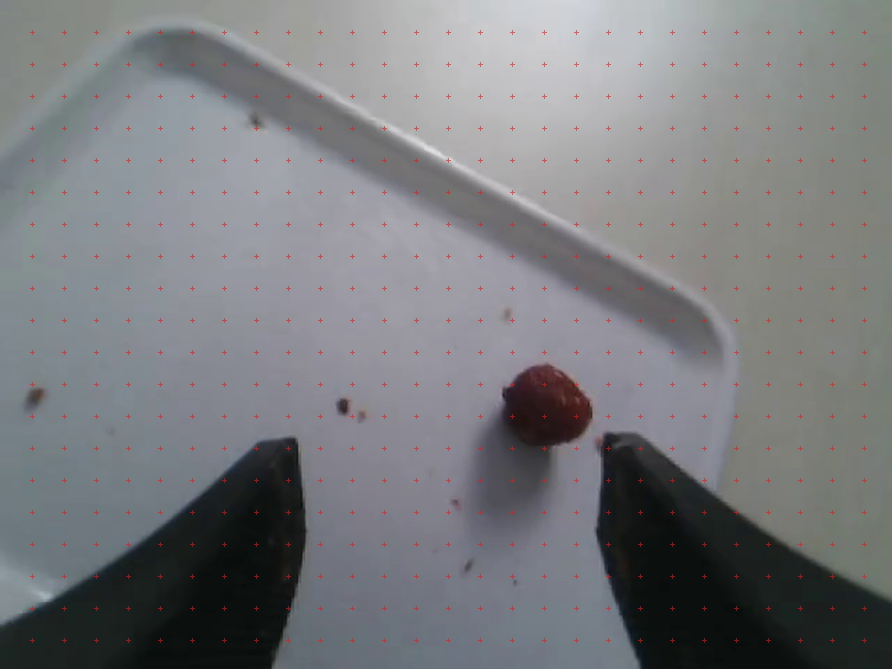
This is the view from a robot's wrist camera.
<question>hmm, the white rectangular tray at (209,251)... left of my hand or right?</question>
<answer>left</answer>
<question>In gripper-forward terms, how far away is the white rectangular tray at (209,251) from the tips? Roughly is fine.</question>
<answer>around 12 centimetres</answer>
